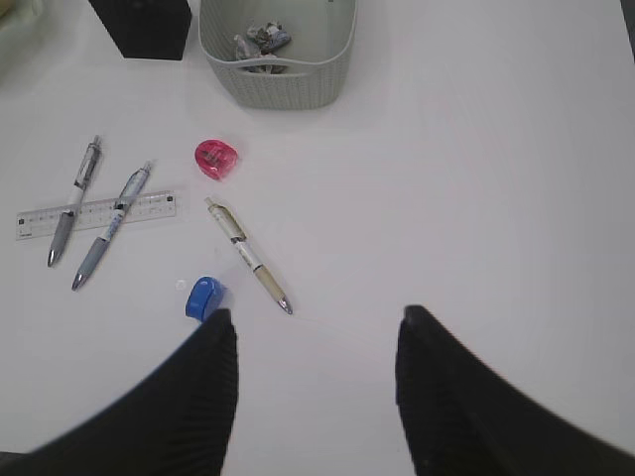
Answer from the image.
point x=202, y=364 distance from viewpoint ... 89 millimeters
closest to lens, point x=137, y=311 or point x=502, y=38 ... point x=137, y=311
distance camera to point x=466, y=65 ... 552 millimeters
